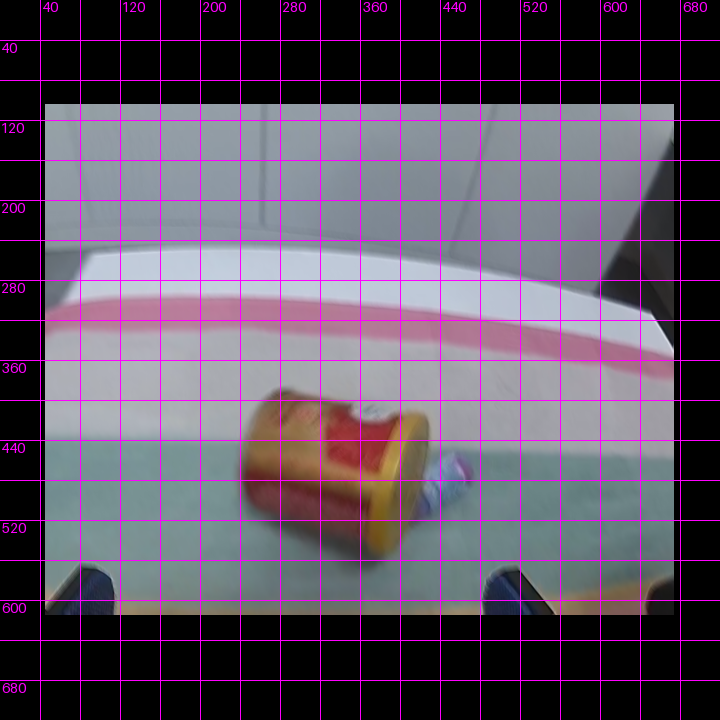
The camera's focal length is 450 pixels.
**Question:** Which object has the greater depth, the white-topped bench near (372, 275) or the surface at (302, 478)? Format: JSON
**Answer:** {"result": "white-topped bench near (372, 275)"}

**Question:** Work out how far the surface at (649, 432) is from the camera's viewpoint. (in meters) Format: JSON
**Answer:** {"result_m": 0.281}

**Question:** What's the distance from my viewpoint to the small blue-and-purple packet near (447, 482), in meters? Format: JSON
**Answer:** {"result_m": 0.199}

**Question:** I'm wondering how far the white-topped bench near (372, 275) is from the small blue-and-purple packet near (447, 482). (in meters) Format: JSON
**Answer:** {"result_m": 0.182}

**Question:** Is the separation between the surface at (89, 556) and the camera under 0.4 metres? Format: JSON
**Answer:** {"result": true}

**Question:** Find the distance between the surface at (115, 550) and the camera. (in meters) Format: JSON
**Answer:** {"result_m": 0.162}

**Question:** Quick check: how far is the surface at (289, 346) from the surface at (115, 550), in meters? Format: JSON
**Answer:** {"result_m": 0.153}

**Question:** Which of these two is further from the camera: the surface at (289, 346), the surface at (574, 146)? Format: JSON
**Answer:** {"result": "surface at (574, 146)"}

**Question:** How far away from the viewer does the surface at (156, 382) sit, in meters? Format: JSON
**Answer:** {"result_m": 0.231}

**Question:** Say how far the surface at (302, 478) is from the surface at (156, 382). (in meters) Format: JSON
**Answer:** {"result_m": 0.126}

